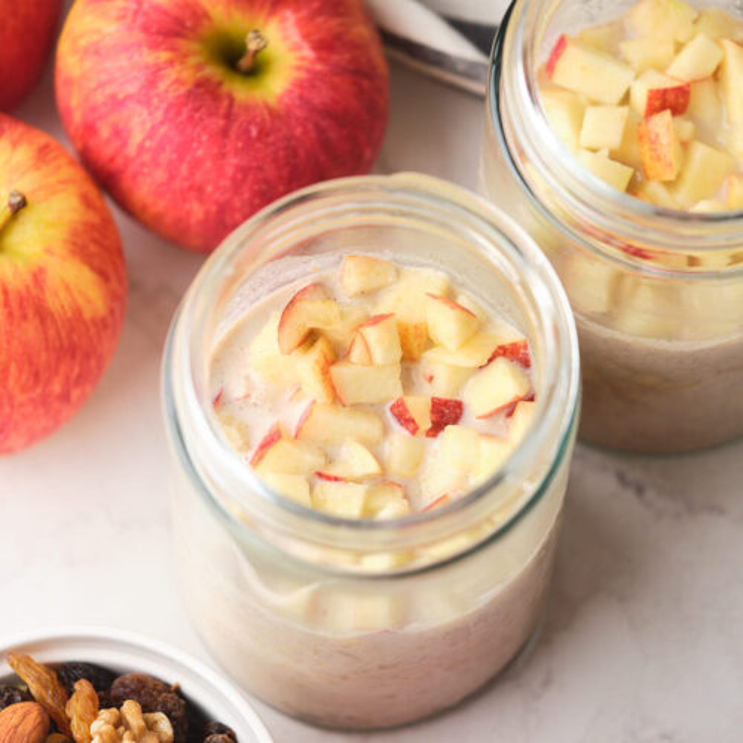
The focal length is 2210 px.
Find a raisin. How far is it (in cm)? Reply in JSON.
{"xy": [43, 688], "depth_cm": 49.7}
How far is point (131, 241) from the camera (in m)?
0.594
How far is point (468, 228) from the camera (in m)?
0.492
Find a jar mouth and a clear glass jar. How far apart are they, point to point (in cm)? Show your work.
Jar mouth: at (348, 213), depth ≈ 49.9 cm
Clear glass jar: at (364, 572), depth ≈ 45.6 cm
Offset in the image plane ≈ 7.8 cm
Depth offset = 49.9 - 45.6 = 4.3 cm
Distance = sqrt(offset in the image plane^2 + depth offset^2) = sqrt(7.8^2 + 4.3^2) = 8.9 cm
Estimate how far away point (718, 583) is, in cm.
56.7
